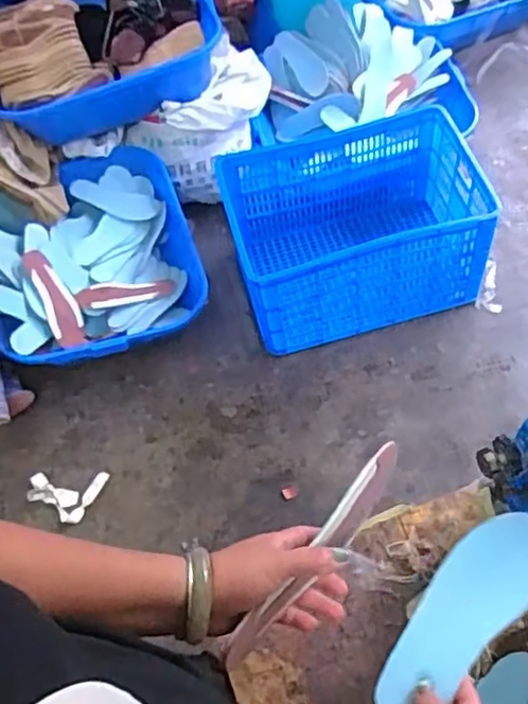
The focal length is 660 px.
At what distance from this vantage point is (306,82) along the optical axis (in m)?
2.020

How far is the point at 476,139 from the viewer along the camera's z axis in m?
2.098

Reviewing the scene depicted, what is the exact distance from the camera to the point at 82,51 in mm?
1706

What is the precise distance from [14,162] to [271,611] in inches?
56.96

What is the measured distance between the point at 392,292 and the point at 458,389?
28.6cm

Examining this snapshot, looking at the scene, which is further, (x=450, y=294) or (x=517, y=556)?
(x=450, y=294)

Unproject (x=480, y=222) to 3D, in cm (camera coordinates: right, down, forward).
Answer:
(49.5, -28.8, 148.6)

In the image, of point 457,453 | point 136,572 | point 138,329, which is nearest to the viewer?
point 136,572

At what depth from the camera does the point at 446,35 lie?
6.829 feet

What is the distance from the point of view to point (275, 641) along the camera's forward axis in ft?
2.225

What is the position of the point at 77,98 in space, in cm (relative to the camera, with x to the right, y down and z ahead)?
(-43.3, -59.8, 171.0)

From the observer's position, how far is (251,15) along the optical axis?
2.141 m

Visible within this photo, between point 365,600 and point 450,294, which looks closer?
point 365,600

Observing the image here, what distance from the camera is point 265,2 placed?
2110mm

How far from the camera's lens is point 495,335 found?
1.655m

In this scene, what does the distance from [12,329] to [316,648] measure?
1194mm

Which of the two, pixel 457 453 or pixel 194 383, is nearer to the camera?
pixel 457 453

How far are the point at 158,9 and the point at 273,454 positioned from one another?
1.174 metres

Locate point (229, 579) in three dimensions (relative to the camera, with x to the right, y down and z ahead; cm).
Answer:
(-2.4, 17.0, 48.3)

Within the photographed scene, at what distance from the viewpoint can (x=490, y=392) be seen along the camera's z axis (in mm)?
1555

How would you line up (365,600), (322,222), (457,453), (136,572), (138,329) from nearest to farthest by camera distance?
(136,572)
(365,600)
(457,453)
(138,329)
(322,222)

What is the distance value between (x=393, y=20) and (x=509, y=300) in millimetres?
961

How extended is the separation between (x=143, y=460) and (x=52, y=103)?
878 millimetres
